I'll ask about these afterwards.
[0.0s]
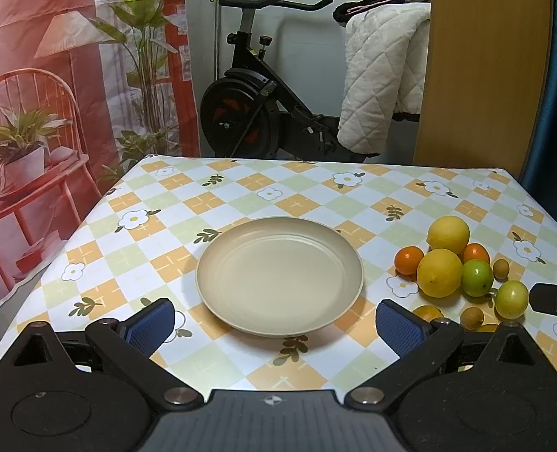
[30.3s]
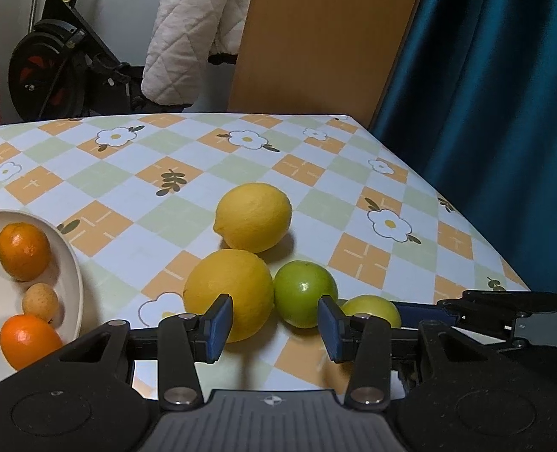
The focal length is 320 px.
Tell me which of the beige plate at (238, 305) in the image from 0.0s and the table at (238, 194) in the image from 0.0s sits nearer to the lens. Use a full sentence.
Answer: Weighing the beige plate at (238, 305) in the image from 0.0s against the table at (238, 194) in the image from 0.0s for camera distance, the nearer is the beige plate.
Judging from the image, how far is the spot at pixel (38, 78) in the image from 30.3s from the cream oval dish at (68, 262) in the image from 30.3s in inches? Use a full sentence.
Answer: The distance separating the spot at pixel (38, 78) in the image from 30.3s and the cream oval dish at (68, 262) in the image from 30.3s is roughly 47.4 inches.
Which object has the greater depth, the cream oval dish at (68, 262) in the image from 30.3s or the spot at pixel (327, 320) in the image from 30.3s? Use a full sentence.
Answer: Checking the cream oval dish at (68, 262) in the image from 30.3s against the spot at pixel (327, 320) in the image from 30.3s, the farther from the camera turns out to be the cream oval dish at (68, 262) in the image from 30.3s.
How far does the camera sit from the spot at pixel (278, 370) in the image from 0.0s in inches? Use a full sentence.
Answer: The spot at pixel (278, 370) in the image from 0.0s lies at roughly 11.4 inches from the camera.
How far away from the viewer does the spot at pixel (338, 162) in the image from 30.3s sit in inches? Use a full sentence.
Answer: The depth of the spot at pixel (338, 162) in the image from 30.3s is 17.2 inches.
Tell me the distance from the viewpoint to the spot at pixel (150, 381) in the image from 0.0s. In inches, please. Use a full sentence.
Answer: The distance between the lens and the spot at pixel (150, 381) in the image from 0.0s is 2.5 inches.
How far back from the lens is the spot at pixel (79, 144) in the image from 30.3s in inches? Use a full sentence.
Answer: The camera is separated from the spot at pixel (79, 144) in the image from 30.3s by 13.3 inches.
